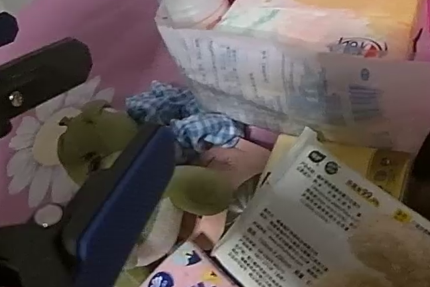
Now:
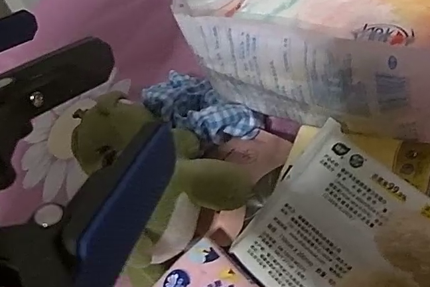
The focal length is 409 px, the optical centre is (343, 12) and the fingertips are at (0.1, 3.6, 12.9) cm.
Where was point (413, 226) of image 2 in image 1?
[385, 228]
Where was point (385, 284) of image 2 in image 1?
[360, 284]
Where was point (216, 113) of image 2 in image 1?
[198, 122]
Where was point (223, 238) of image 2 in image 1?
[205, 241]
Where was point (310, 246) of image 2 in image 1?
[288, 249]
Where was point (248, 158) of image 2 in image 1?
[228, 165]
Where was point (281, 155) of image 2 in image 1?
[260, 162]
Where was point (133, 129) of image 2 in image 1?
[124, 135]
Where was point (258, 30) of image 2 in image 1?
[238, 42]
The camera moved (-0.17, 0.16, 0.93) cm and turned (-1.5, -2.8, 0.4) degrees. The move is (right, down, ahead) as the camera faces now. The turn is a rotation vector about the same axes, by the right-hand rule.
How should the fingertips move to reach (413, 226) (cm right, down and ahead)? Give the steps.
In image 1: (385, 228)
Lens distortion: noticeable, but triangulation still works here
Corrected for the turn = (385, 228) rotated by (1.5, 2.8, -0.4) degrees = (406, 215)
Disparity in y = 215 − 226 = -11 px
Pixels from centre = 215 − 12 = 203 px
Depth = (focal length × move down − pixels from centre × move ahead) ÷ disparity = (409 × 0.16 − 203 × 0.93) ÷ (-11) = (65.44 − 188.79) ÷ (-11) = -123.35 ÷ (-11) = 11.2 cm
Right of the camera ≈ 2.2 cm
Down from the camera ≈ 6.5 cm
From the fingertips = (right, down, depth) − fingertips = (2.2, 6.5, 11.2) − (0.1, 3.6, 12.9) = (2.1, 2.9, -1.7) cm
Between the fingers? no
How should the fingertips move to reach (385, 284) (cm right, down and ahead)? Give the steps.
In image 1: (360, 284)
Lens distortion: noticeable, but triangulation still works here
Corrected for the turn = (360, 284) rotated by (1.5, 2.8, -0.4) degrees = (381, 269)
Disparity in y = 269 − 284 = -15 px
Pixels from centre = 269 − 12 = 257 px
Depth = (focal length × move down − pixels from centre × move ahead) ÷ disparity = (409 × 0.16 − 257 × 0.93) ÷ (-15) = (65.44 − 239.01) ÷ (-15) = -173.57 ÷ (-15) = 11.6 cm
Right of the camera ≈ 1.4 cm
Down from the camera ≈ 9.2 cm
From the fingertips = (right, down, depth) − fingertips = (1.4, 9.2, 11.6) − (0.1, 3.6, 12.9) = (1.3, 5.6, -1.3) cm
Between the fingers? no
